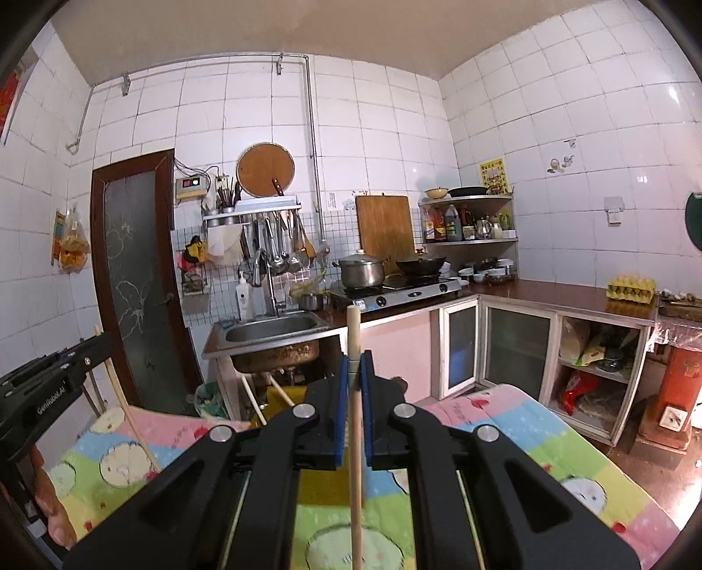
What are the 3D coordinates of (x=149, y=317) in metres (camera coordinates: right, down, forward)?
(-1.275, 0.187, 1.350)

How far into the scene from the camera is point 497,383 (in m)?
1.500

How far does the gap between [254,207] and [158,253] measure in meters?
0.676

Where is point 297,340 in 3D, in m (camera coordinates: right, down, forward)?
(-0.232, 0.224, 1.114)

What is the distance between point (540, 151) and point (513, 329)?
127.4cm

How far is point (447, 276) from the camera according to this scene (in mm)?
1746

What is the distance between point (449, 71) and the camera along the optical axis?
183.6 cm

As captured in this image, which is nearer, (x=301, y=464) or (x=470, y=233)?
(x=301, y=464)

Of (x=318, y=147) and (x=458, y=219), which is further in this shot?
(x=458, y=219)

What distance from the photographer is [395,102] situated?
1869 mm

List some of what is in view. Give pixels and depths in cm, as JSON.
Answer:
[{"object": "yellow utensil basket", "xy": [293, 393], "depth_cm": 35.4}]

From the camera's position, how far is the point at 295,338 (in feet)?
3.645

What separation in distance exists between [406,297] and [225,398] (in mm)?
1025

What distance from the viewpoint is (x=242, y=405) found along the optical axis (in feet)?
4.577

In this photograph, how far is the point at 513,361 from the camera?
4.508 feet

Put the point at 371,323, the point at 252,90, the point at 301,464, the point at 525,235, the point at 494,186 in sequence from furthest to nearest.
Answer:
the point at 494,186
the point at 525,235
the point at 252,90
the point at 371,323
the point at 301,464

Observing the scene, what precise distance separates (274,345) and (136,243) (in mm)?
1163

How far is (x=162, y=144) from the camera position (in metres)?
1.241
